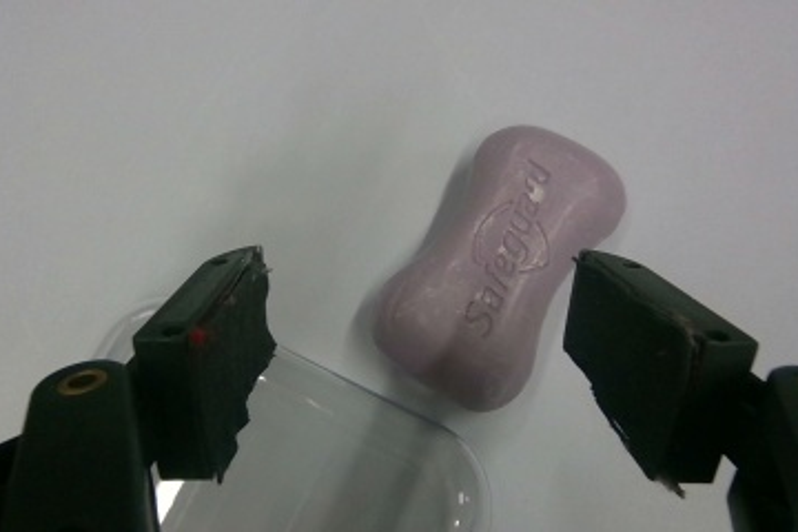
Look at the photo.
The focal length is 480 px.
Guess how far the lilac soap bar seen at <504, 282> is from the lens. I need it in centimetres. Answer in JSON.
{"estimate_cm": 14}
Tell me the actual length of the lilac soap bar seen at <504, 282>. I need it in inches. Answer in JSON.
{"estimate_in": 4}
